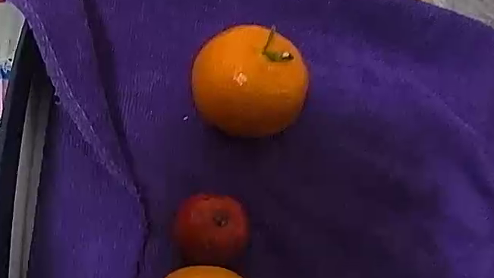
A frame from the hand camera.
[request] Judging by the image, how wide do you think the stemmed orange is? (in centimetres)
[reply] 4.2
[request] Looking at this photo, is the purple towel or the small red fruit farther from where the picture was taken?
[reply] purple towel
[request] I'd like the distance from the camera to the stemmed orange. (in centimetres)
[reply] 15.5
